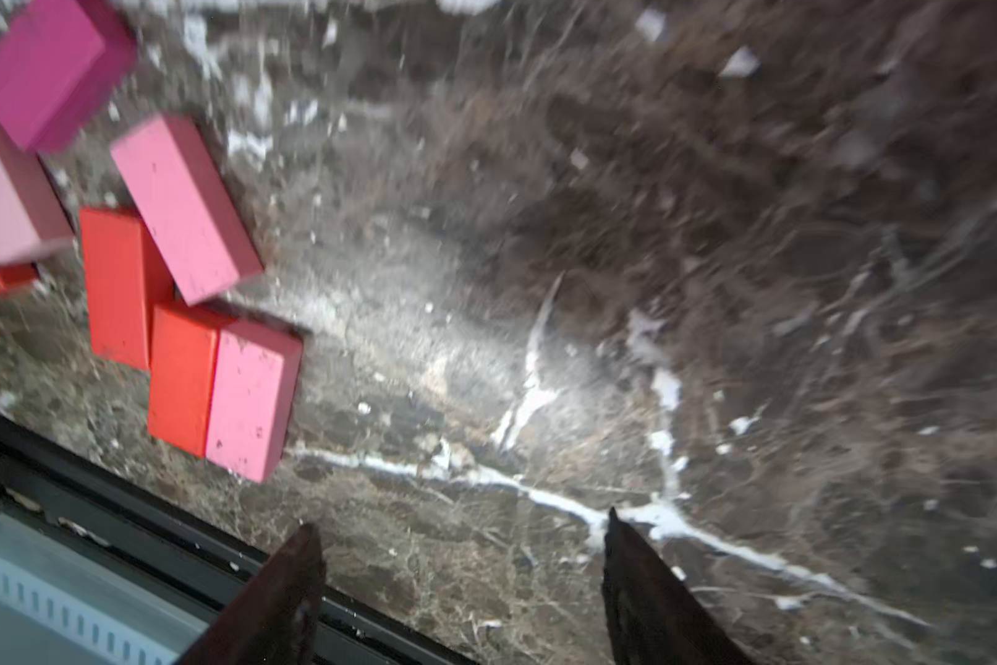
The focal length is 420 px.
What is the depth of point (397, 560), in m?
0.198
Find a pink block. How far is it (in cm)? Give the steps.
Position in the image: (63, 55)
Opposite edges: (4, 127), (104, 0)
Span in the image = sqrt((104 - 4)^2 + (127 - 0)^2) = 162 px
Actual span ≈ 6.2 cm
Depth = focal length * actual span / span in the image = 420 * 6.2 / 162 = 16.1 cm
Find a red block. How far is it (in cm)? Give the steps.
Position in the image: (129, 282)
Opposite edges: (122, 210), (137, 368)
Span in the image = sqrt((137 - 122)^2 + (368 - 210)^2) = 159 px
Actual span ≈ 6.2 cm
Depth = focal length * actual span / span in the image = 420 * 6.2 / 159 = 16.4 cm
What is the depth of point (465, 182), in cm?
14.9
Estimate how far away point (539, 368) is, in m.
0.161
